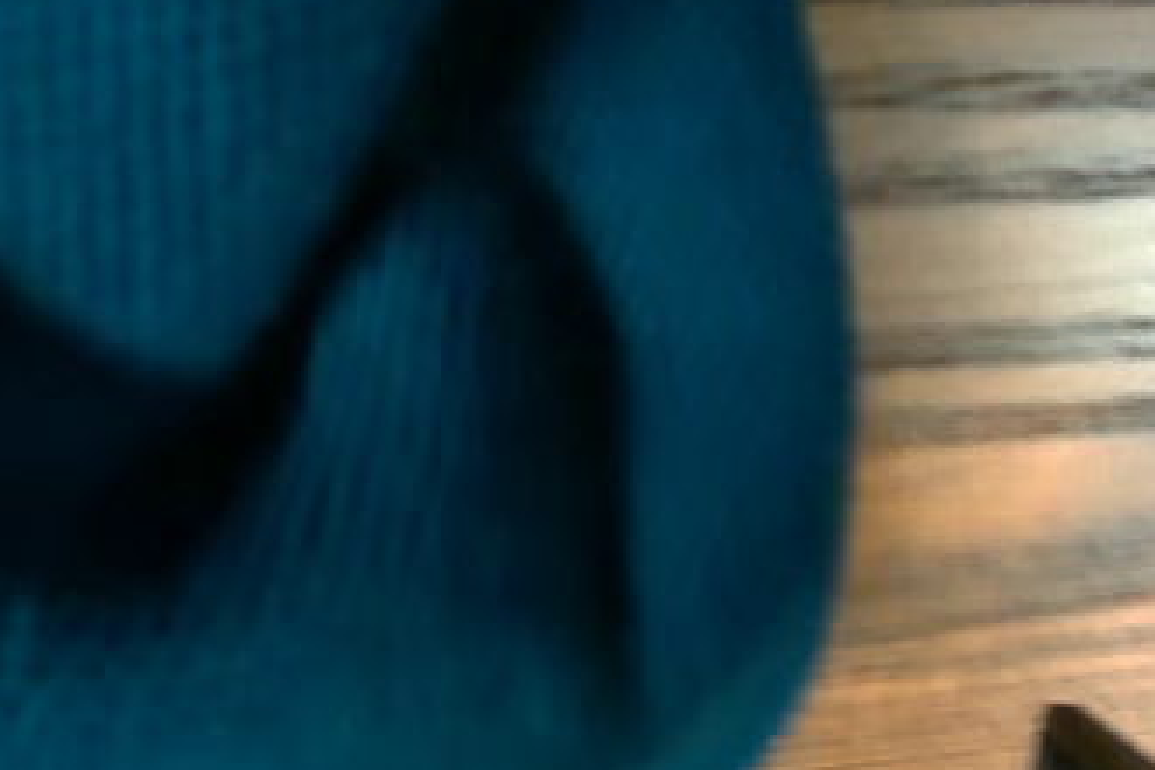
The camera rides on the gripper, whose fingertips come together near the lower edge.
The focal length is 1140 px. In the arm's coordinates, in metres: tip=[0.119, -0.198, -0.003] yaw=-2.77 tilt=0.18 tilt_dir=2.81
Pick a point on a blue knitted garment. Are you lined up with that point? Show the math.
Blue knitted garment: at (201, 334)
Where the gripper would land: (642, 668)
Error right in the picture ≈ -0.029 m
Error up in the picture ≈ 0.040 m
Picture right, in the arm's axes = (cos(yaw), sin(yaw)) = (cos(-2.77), sin(-2.77)) = (-0.932, -0.363)
Picture up, in the arm's axes = (-sin(yaw), cos(yaw)) = (0.363, -0.932)
Move = error right · picture right + error up · picture up = -0.029 · (-0.932, -0.363) + 0.040 · (0.363, -0.932) = (0.042, -0.027) m
Goal = tip + move = (0.119, -0.198) + (0.042, -0.027) = (0.161, -0.225) m
Length of the move = √(0.042² + (-0.027)²) = 0.050 m
Lined up (within 0.02 m)? 0.050 ≥ 0.02, so no
